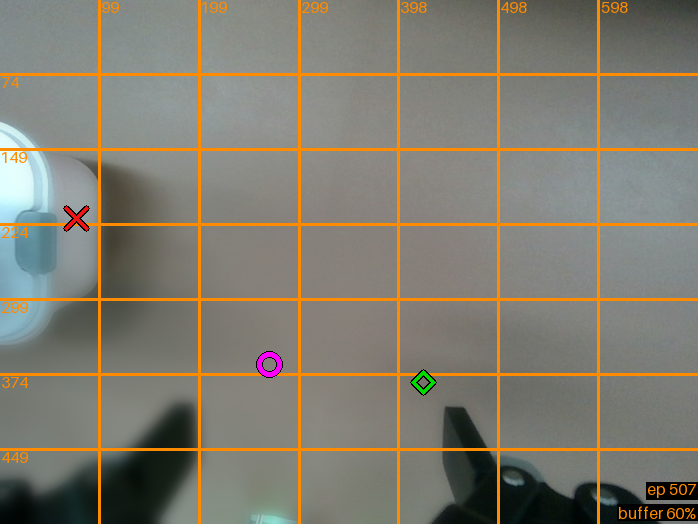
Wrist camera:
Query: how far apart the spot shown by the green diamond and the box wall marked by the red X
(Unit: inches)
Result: 20.1
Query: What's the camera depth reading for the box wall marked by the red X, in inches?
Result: 20.2
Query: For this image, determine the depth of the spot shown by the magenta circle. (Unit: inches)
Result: 24.5
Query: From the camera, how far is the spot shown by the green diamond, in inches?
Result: 24.4
